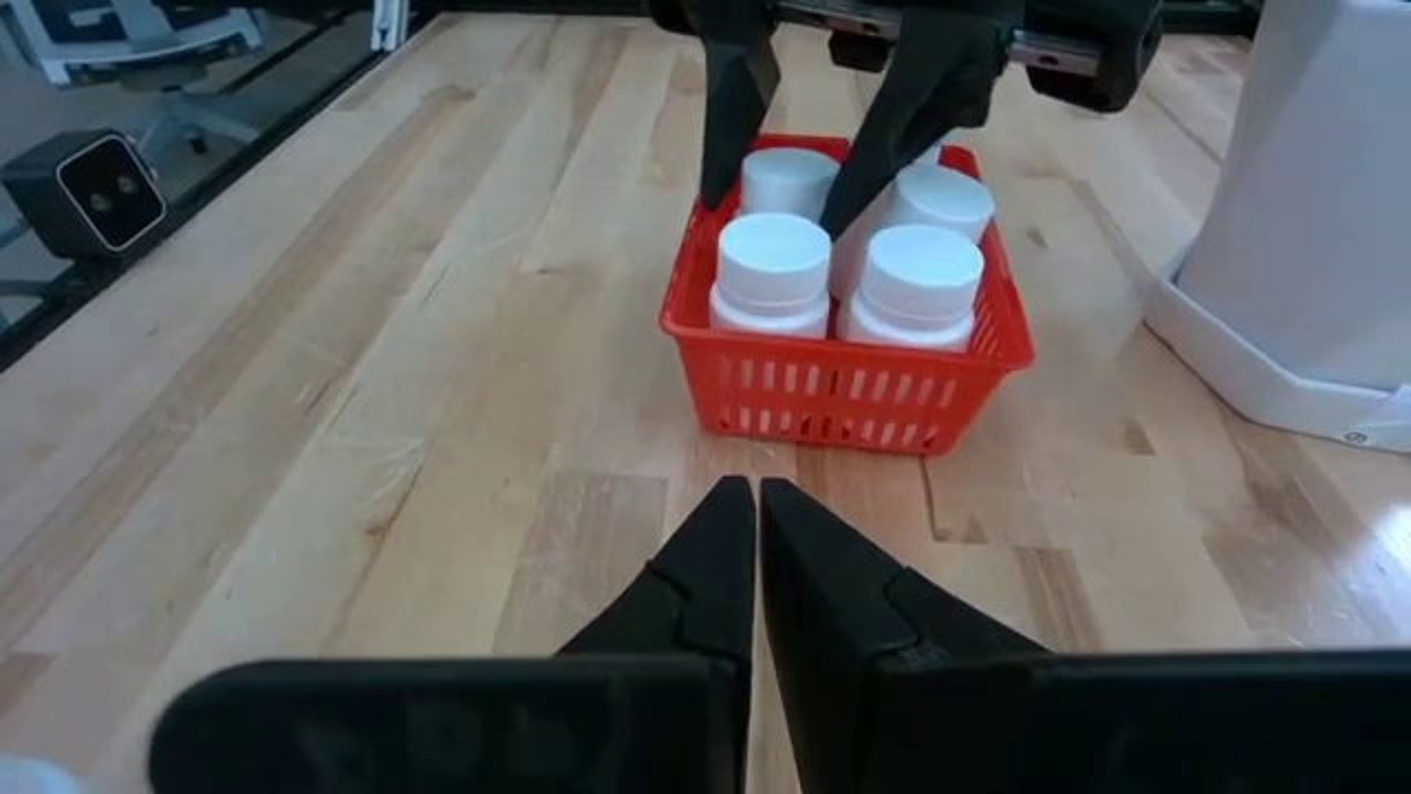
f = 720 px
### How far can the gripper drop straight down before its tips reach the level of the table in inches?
4.1 in

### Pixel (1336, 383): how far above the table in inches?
1.0 in

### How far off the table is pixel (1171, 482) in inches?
0.0 in

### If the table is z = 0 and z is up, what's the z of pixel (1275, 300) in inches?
1.7 in

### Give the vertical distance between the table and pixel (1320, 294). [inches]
2.1 in

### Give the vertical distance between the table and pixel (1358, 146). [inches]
4.0 in

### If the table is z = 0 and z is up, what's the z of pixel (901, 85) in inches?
4.3 in

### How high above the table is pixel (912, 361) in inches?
2.0 in

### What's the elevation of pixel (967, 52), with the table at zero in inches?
4.7 in

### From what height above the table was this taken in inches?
7.5 in

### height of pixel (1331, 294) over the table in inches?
2.2 in

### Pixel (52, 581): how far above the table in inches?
0.0 in

